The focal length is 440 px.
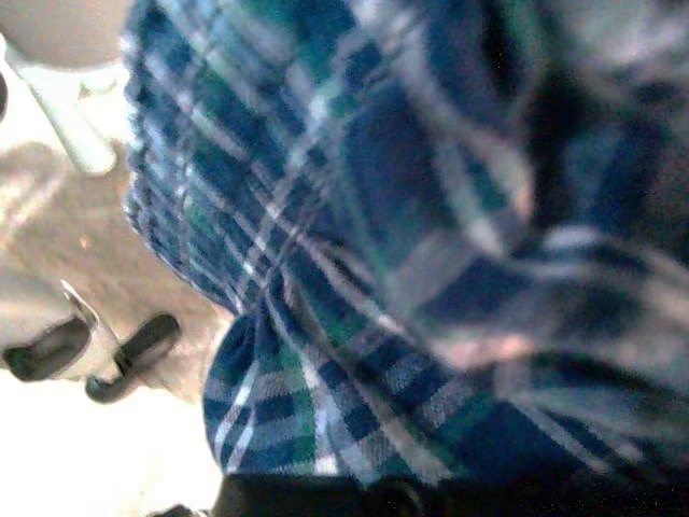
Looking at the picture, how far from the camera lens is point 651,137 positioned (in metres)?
0.07

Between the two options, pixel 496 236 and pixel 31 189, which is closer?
pixel 496 236

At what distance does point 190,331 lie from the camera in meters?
0.79

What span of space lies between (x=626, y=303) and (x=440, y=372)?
34 mm

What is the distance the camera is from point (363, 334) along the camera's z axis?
9.3cm

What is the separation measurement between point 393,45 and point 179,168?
0.07 meters

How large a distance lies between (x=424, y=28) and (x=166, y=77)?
7.0cm

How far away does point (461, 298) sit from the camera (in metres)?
0.08

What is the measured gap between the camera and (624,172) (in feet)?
0.25

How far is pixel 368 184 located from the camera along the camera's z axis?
90 mm

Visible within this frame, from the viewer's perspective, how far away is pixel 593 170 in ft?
0.25

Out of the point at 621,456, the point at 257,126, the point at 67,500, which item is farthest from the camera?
the point at 67,500

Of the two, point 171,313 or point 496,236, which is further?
point 171,313

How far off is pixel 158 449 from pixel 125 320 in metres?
0.23

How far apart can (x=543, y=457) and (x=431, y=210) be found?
0.155 ft

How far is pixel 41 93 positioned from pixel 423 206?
854mm

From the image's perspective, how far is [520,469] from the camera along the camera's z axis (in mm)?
75

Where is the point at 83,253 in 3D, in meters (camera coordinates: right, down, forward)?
(-0.512, 0.003, 0.842)

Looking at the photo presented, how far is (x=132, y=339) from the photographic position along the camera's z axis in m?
0.73

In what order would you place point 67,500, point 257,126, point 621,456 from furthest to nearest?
point 67,500, point 257,126, point 621,456

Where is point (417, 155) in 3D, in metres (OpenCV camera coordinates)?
(0.013, -0.019, 0.085)

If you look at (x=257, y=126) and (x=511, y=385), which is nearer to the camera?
(x=511, y=385)

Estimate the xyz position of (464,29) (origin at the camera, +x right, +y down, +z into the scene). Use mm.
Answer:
(21, -41, 80)
